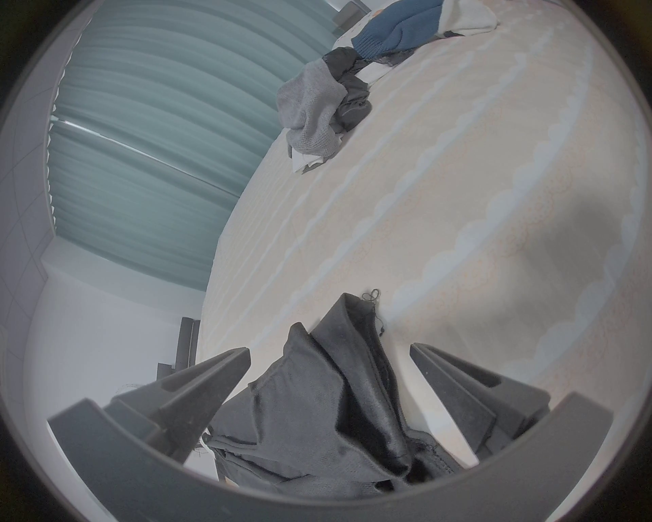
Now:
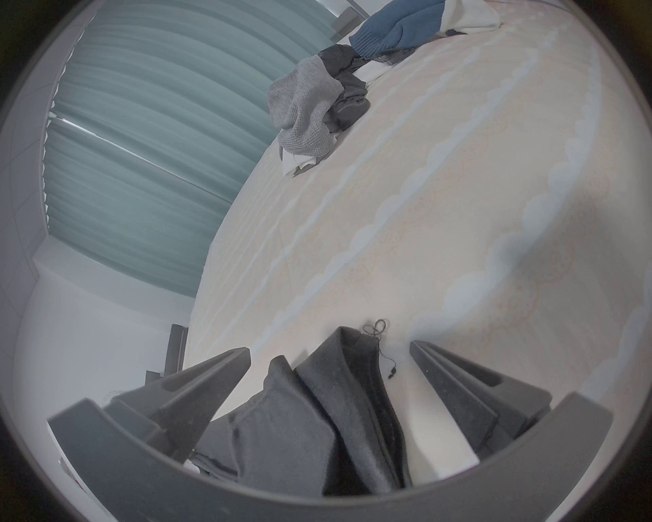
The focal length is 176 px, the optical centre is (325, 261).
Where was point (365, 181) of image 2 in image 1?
[366, 181]
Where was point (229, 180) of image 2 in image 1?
[235, 174]
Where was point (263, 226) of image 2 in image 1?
[275, 219]
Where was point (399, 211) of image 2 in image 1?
[392, 206]
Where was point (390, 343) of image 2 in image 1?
[381, 307]
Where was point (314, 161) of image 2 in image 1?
[321, 160]
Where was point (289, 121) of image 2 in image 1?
[298, 124]
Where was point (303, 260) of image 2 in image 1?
[315, 247]
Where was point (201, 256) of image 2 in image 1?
[209, 250]
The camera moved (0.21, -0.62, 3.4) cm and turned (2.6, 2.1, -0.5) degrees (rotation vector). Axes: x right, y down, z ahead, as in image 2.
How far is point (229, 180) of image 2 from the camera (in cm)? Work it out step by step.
Same point in image 1: (235, 174)
Lens distortion: too large to triangulate
Estimated depth ≈ 127.5 cm
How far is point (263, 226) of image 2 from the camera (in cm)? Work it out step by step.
Same point in image 1: (275, 219)
Lens distortion: small
Corrected for the turn = (275, 219) rotated by (-2.6, -2.1, 0.5) degrees = (269, 226)
Parallax in x = 269 − 263 = 6 px, too small to triangulate
Estimated depth ≈ 32.2 cm
